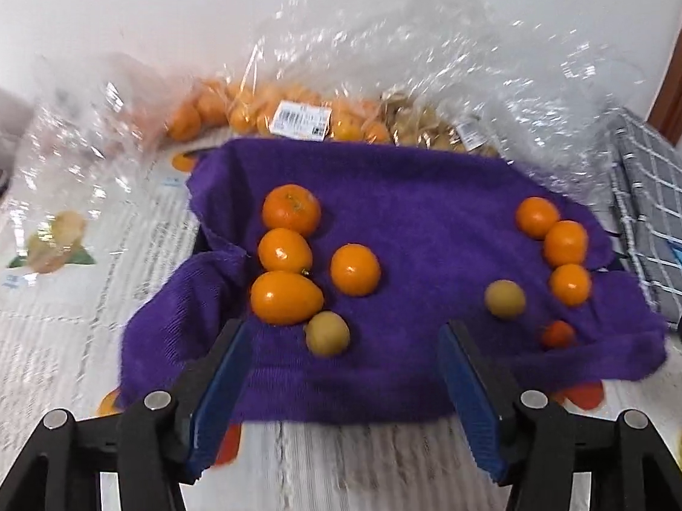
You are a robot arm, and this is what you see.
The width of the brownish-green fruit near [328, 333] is 2.5 centimeters.
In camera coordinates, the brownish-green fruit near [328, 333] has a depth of 19.7 centimeters.
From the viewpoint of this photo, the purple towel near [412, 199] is 32.0 centimeters away.
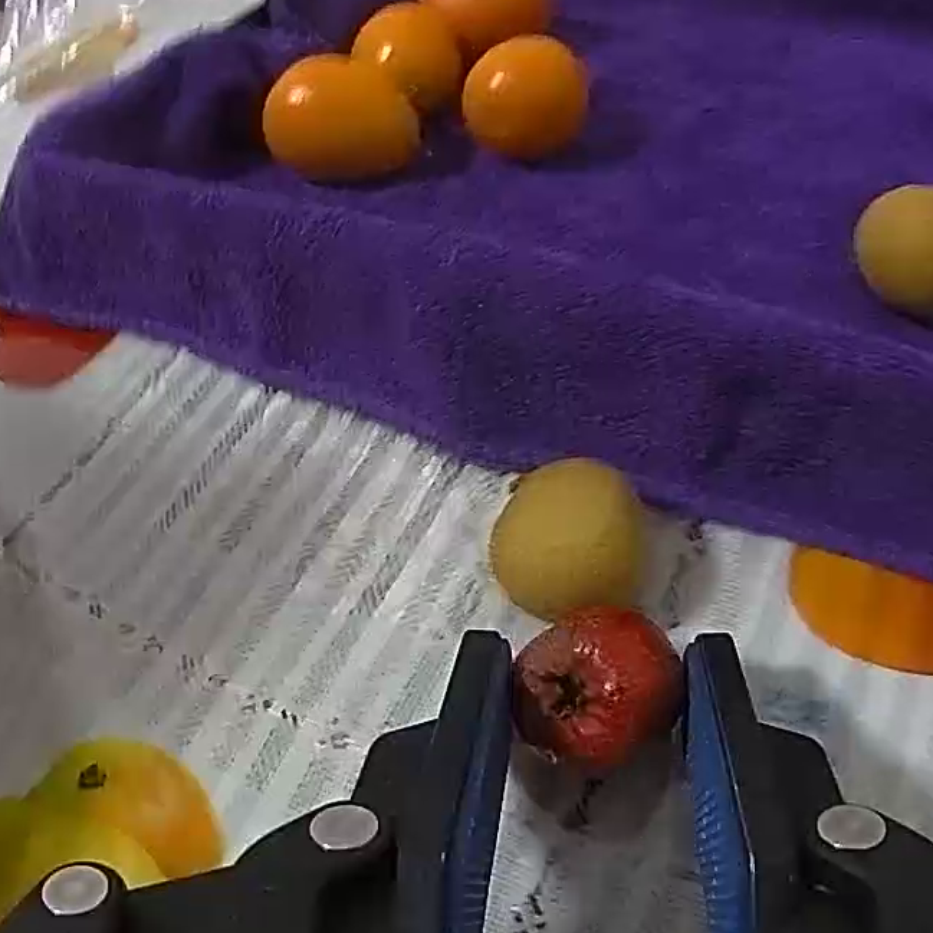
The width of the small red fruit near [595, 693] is 2.3 centimeters.
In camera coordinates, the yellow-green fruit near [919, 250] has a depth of 16.3 centimeters.
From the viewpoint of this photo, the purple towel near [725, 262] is 18.9 centimeters away.
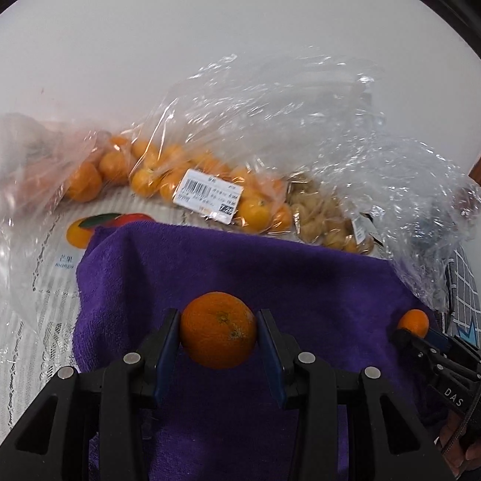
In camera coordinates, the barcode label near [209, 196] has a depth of 20.4 centimeters.
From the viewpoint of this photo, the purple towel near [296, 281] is 18.4 centimeters away.
